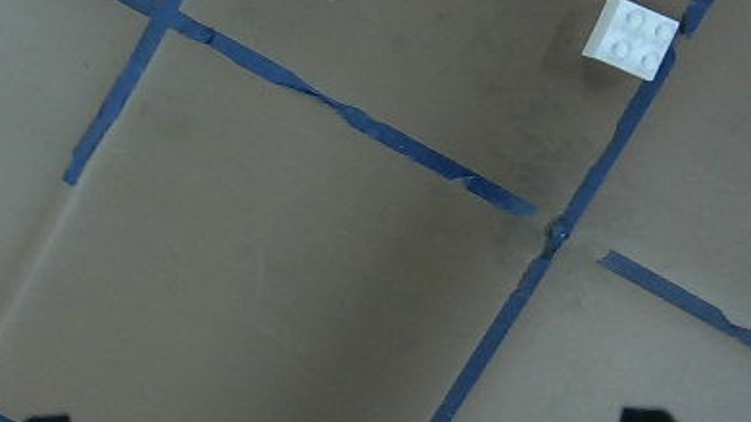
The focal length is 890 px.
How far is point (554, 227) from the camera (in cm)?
47.4
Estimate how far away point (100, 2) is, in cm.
45.1
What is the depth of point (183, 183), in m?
0.47
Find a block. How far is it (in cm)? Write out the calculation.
Position in the image: (630, 35)
Endpoints: (597, 23), (663, 53)
Apparent size = √((663 − 597)² + (53 − 23)²) = 72 px
Actual size ≈ 3.5 cm
Depth = focal length × actual size / apparent size = 890 × 3.5 / 72 = 43.3 cm
